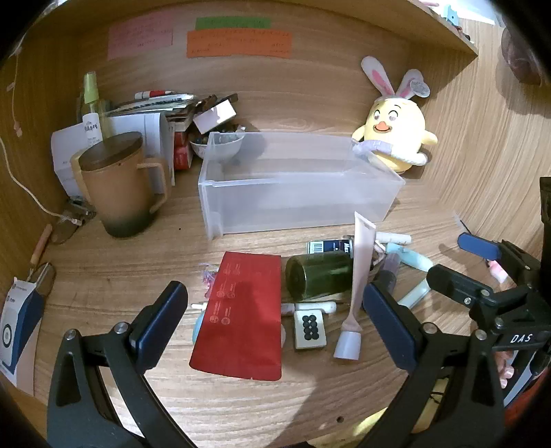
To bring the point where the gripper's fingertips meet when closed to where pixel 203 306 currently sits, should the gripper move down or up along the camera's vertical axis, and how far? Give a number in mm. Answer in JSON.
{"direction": "down", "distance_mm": 39}

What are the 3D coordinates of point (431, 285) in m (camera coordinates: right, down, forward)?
(0.112, 0.045, 0.116)

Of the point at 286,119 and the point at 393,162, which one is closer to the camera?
the point at 393,162

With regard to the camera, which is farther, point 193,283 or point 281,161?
point 281,161

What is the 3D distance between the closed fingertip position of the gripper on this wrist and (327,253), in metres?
0.074

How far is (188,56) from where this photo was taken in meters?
0.289

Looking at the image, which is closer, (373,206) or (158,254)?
(158,254)

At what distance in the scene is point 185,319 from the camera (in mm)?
165

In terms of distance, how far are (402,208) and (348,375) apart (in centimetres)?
29.6

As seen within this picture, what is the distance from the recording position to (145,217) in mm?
234

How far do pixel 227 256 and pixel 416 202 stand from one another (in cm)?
36.8

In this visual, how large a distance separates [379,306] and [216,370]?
0.093 m

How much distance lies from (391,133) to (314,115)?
178 mm

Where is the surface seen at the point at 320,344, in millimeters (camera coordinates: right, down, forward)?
(35, 95, 144)

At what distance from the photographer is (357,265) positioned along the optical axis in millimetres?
176

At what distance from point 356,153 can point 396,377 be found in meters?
0.347

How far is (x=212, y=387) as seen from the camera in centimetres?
12.2

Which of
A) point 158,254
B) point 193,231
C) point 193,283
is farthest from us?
point 193,231

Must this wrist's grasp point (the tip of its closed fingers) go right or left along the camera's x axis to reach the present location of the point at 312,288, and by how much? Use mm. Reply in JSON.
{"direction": "right", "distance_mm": 31}

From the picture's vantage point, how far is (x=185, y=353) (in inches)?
5.57

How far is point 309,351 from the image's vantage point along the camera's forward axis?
15.3cm

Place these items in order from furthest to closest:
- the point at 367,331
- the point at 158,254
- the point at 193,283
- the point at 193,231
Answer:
the point at 193,231 → the point at 158,254 → the point at 193,283 → the point at 367,331

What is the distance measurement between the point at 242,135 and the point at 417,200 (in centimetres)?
35.7

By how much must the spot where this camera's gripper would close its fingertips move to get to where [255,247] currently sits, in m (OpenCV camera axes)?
(-0.022, -0.007, 0.110)

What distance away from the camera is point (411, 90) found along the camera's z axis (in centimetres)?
33.7

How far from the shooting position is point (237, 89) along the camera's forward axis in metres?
0.363

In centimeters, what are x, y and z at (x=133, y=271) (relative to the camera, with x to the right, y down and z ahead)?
(-15.9, 5.5, 19.4)
